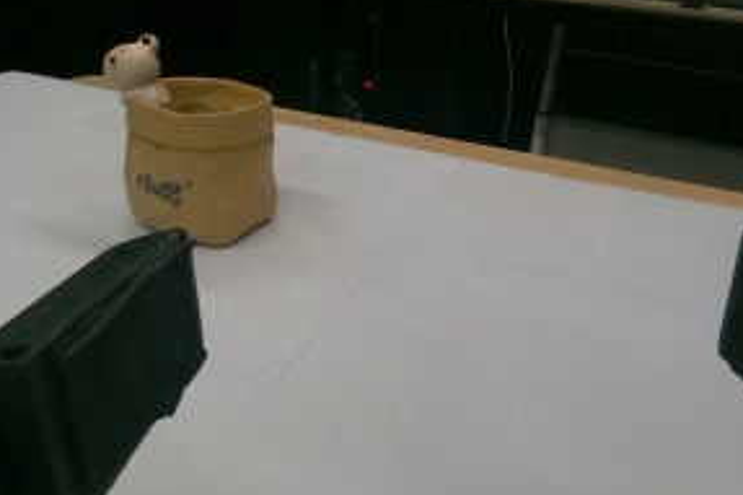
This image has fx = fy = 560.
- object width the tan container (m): 0.08
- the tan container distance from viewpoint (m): 0.29
